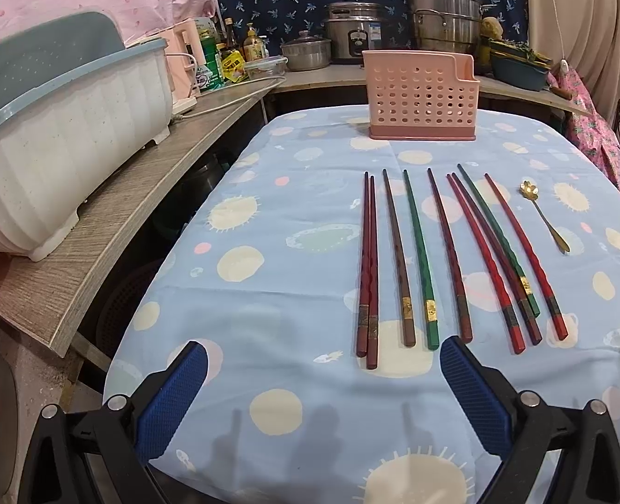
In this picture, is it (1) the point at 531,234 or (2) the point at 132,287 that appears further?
(2) the point at 132,287

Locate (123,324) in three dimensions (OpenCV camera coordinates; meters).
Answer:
(-0.402, 0.152, 0.502)

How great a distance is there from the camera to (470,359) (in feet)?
0.28

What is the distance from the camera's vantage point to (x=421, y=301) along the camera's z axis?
0.683 feet

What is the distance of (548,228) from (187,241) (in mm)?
415

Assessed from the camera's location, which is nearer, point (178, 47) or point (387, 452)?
point (387, 452)

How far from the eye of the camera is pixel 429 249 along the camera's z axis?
24.5cm

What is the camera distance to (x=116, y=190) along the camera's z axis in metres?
0.31

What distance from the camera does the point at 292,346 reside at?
200mm

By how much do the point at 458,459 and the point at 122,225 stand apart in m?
0.34

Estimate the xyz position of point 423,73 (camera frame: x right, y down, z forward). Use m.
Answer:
(0.166, -0.266, 0.339)

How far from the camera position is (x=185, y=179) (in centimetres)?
59.2

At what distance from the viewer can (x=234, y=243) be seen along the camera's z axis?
29.3cm

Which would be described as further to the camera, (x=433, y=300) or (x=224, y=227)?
(x=224, y=227)

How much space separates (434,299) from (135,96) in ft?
1.49

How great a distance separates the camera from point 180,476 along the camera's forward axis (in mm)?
132

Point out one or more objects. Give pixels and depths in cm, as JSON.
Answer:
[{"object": "rice cooker", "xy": [352, 32], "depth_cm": 78.9}, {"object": "counter", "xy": [103, 230], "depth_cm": 24.3}]

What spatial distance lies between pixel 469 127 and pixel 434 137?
69 mm
